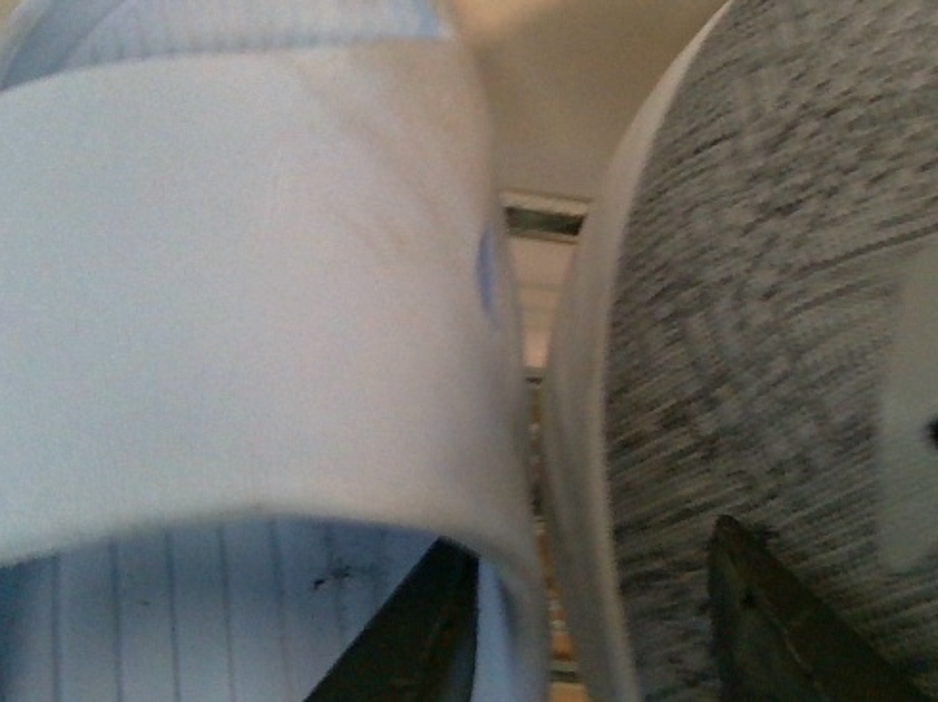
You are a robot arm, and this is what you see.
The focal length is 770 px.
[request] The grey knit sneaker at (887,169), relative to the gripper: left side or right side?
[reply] Right
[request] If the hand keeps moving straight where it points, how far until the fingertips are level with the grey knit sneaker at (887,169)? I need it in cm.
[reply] 2.8 cm
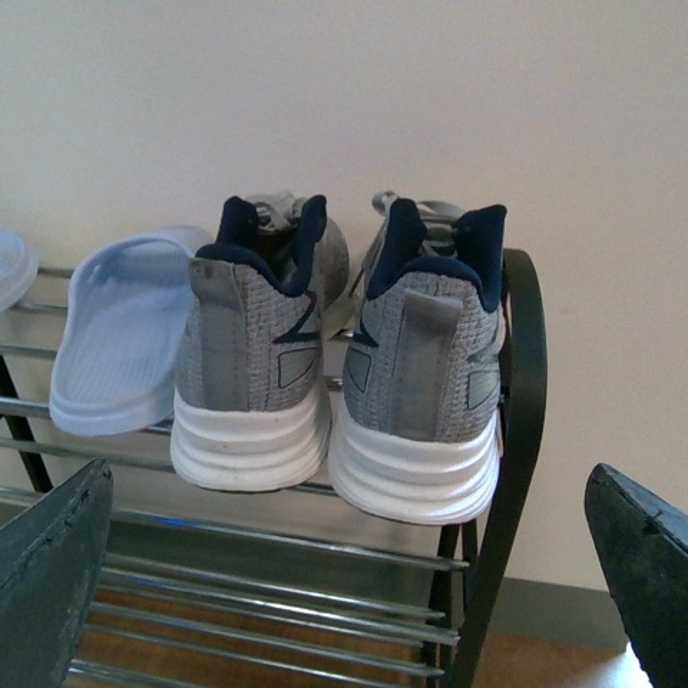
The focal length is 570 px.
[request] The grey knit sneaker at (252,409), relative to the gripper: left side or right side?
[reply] Left
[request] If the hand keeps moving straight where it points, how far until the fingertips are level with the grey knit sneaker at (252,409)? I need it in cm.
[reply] 13.1 cm
